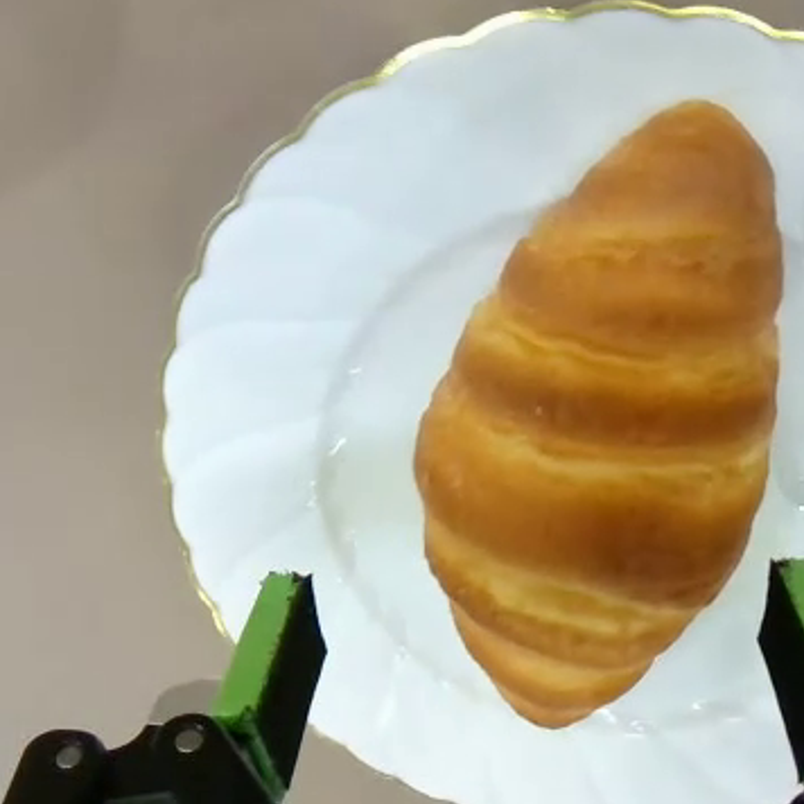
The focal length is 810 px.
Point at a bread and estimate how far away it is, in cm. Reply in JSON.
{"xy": [595, 439], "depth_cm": 13.6}
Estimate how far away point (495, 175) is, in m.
0.158
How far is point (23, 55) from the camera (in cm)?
17.1
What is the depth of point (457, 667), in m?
0.210
